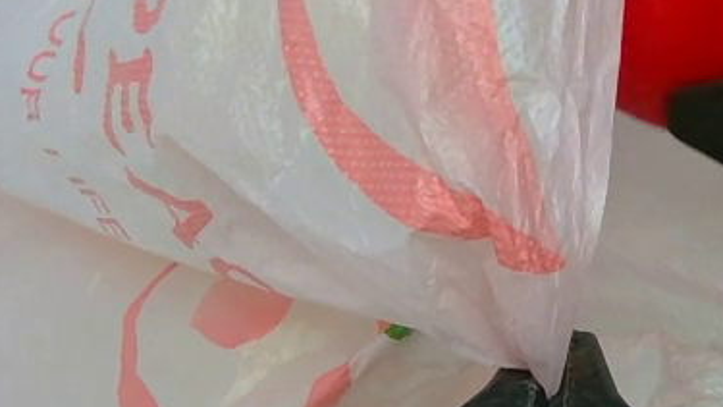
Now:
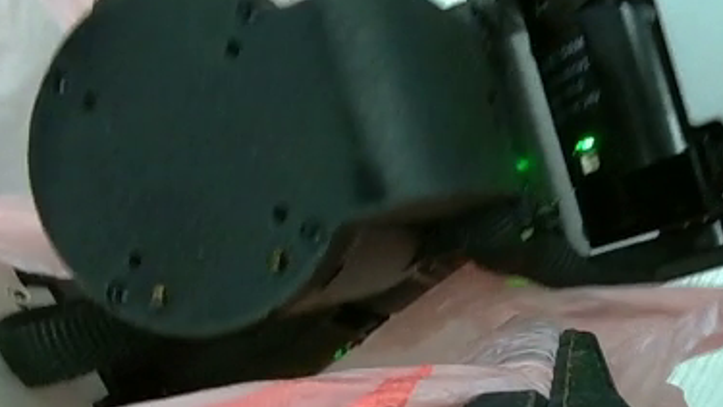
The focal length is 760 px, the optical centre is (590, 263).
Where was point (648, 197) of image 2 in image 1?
out of view
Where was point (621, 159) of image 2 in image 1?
out of view
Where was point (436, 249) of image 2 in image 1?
out of view
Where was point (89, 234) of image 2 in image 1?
moved
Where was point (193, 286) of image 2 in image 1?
moved
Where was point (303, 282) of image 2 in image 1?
moved
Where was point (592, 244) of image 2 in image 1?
out of view
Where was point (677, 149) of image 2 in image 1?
out of view
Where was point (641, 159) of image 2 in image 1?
out of view
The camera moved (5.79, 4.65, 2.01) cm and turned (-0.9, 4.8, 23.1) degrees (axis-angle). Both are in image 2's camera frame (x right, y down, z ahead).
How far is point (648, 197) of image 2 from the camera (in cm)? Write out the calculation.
Same point in image 1: out of view, so can't triangulate
Estimated depth ~ 16.7 cm
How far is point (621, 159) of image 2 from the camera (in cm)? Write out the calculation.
Same point in image 1: out of view, so can't triangulate
Estimated depth ~ 16.9 cm
